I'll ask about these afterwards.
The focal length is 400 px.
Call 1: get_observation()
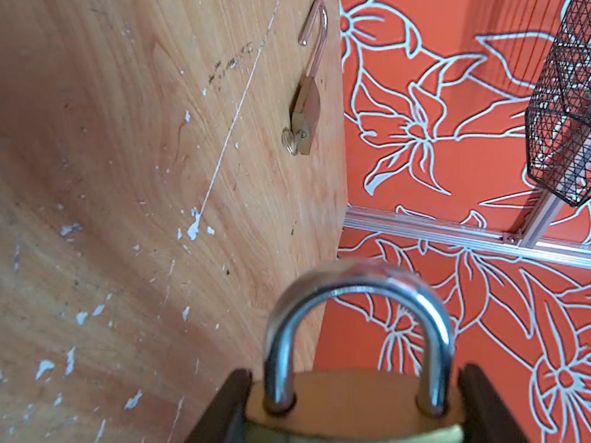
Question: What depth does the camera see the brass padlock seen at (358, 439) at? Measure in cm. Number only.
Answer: 7.6

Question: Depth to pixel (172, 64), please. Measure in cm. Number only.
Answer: 18.0

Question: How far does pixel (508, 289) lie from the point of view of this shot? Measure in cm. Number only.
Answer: 80.6

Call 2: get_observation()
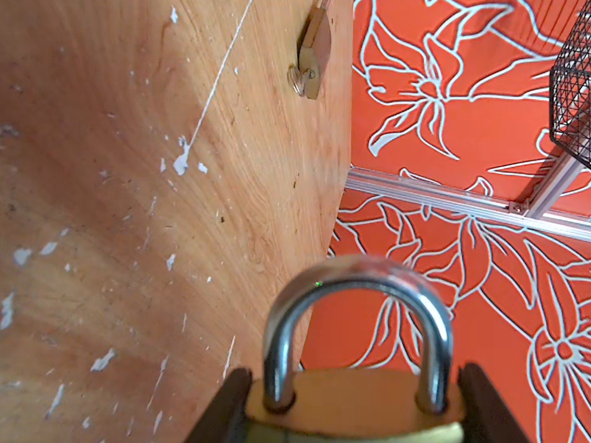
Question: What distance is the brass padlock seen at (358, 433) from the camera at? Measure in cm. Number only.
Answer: 8.1

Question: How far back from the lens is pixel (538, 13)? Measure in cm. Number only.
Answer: 44.2

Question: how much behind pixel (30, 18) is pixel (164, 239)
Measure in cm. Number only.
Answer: 8.7

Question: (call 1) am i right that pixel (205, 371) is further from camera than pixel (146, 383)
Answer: Yes

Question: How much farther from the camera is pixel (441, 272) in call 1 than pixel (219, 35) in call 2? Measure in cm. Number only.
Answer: 65.8

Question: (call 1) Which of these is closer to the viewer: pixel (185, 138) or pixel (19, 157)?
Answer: pixel (19, 157)

